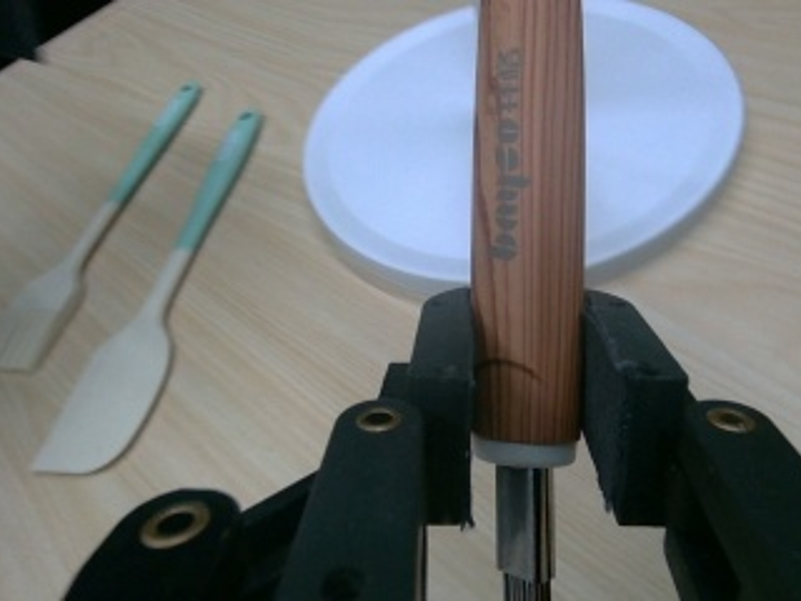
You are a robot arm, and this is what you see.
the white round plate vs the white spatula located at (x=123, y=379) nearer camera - the white spatula
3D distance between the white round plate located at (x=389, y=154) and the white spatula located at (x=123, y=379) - 0.15 m
